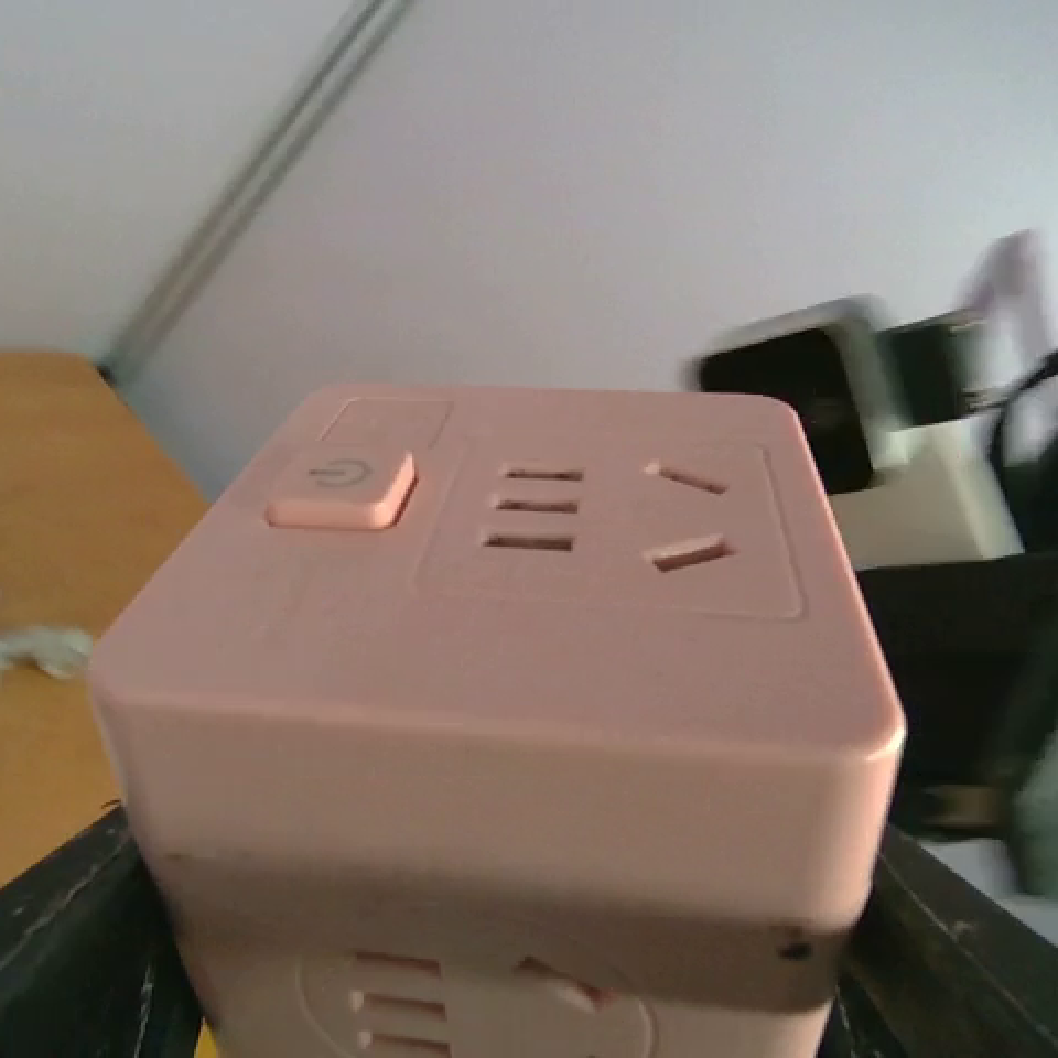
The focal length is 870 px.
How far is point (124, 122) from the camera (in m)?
0.646
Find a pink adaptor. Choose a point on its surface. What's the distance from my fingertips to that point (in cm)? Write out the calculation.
Where the fingertips would meet: pixel (496, 828), depth: about 9.5 cm
Pink adaptor: pixel (501, 710), depth: about 6.0 cm
Ahead = object depth - fingertip depth = 6.0 - 9.5 = -3.5 cm
Right of the fingertips: about 0.0 cm
Down from the fingertips: about -2.1 cm
Distance = sqrt(ahead^2 + right^2 + down^2) = sqrt((-3.5)^2 + 0.0^2 + (-2.1)^2) = 4.1 cm
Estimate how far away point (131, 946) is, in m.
0.073
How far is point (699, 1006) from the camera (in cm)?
7.1
